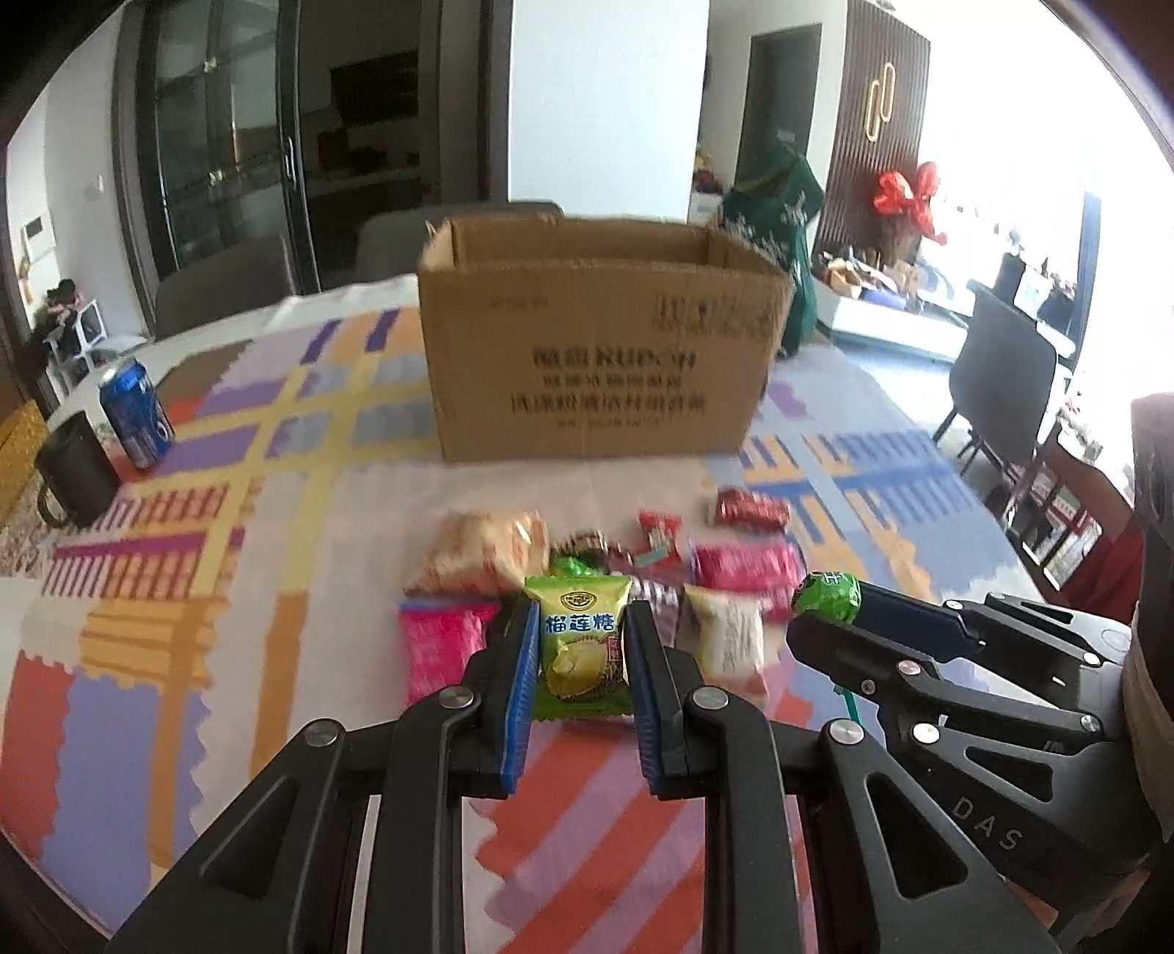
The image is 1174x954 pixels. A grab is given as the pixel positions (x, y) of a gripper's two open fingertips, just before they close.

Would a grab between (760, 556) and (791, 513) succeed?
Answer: No

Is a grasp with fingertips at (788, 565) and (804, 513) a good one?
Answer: No

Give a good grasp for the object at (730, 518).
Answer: [[697, 504], [798, 534]]

